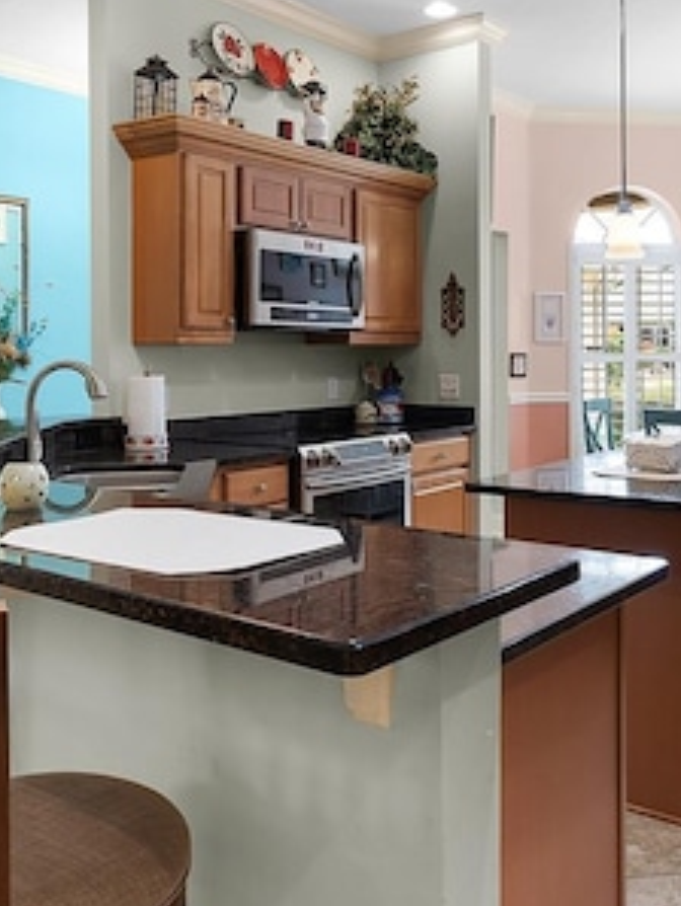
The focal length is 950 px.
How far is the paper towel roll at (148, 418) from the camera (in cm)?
370.1
